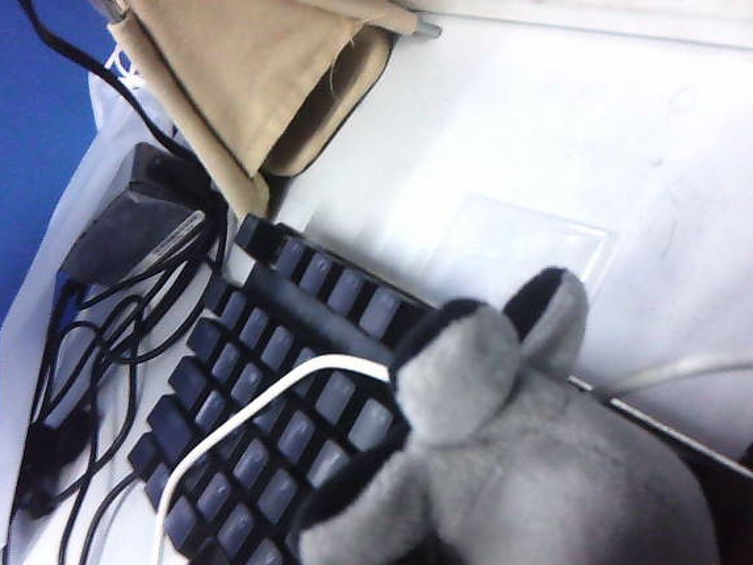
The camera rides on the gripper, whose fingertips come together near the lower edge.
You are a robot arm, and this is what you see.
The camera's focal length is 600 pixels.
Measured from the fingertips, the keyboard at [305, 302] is 0.137 m away.
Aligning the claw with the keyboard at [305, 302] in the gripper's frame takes 0.023 m left and 0.032 m down.
